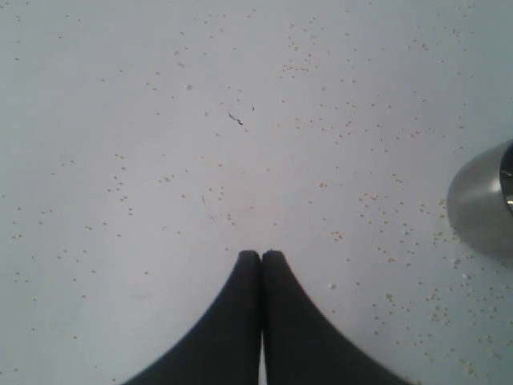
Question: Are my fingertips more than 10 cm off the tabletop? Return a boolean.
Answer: true

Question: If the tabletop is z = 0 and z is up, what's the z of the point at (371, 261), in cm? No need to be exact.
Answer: 0 cm

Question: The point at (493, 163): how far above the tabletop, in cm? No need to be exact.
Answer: 7 cm

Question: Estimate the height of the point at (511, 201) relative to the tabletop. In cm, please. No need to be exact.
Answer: 9 cm

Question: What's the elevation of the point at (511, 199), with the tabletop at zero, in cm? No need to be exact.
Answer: 9 cm

